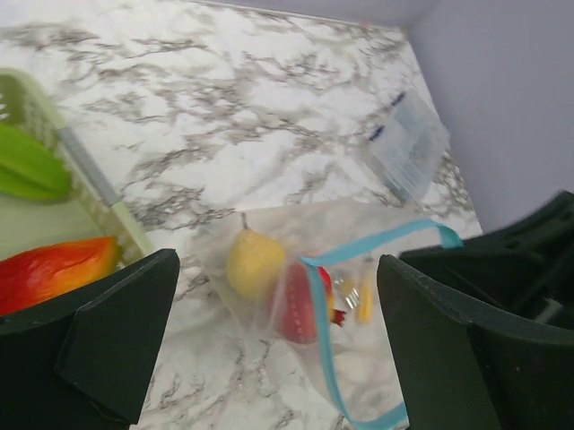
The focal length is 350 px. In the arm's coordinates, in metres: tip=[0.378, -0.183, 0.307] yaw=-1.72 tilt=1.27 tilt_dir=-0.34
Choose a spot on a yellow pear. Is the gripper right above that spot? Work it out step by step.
Yellow pear: at (253, 262)
Going straight down, the gripper lands at: (144, 313)
Offset right in the image ~ 0.093 m
Offset up in the image ~ 0.053 m
Image right, in the arm's axes = (cos(yaw), sin(yaw)) = (cos(-1.72), sin(-1.72)) = (-0.149, -0.989)
Image up, in the arm's axes = (-sin(yaw), cos(yaw)) = (0.989, -0.149)
Move = offset right * image right + offset up * image up = 0.093 * (-0.149, -0.989) + 0.053 * (0.989, -0.149) = (0.039, -0.100) m
Goal = tip + move = (0.378, -0.183) + (0.039, -0.100) = (0.417, -0.283) m
Length of the move = sqrt(0.039**2 + (-0.100)**2) = 0.107 m
Lined up (within 0.02 m)? 0.107 >= 0.02, so no
